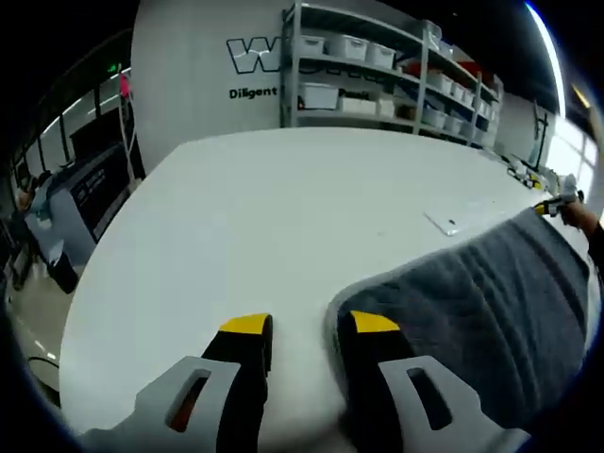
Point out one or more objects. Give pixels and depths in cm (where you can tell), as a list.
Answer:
- person (38, 222)
- white table (274, 208): 23.0 cm
- grey towel (472, 302)

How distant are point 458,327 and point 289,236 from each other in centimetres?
16.5

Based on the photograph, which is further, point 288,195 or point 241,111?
point 241,111

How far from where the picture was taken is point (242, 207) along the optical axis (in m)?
0.230

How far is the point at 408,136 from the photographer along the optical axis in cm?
71.2

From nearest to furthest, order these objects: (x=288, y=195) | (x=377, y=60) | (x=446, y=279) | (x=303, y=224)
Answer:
(x=446, y=279)
(x=303, y=224)
(x=288, y=195)
(x=377, y=60)

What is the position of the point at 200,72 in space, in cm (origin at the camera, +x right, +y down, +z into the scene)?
(-109.2, -160.4, 141.2)

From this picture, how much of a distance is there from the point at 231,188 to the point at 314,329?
8.77 inches

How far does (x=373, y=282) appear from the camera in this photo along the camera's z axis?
5.30 inches

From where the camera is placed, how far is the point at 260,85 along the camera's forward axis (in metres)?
1.773

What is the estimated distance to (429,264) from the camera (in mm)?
141

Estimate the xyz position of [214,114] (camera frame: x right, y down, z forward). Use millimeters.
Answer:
(-986, -1213, 1783)

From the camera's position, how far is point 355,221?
213 millimetres

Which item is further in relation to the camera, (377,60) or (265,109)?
(265,109)

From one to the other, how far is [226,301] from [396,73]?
7.633 ft

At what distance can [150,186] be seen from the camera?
28.8 centimetres

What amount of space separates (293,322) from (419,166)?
1.403 ft

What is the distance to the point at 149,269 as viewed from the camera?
14.5cm
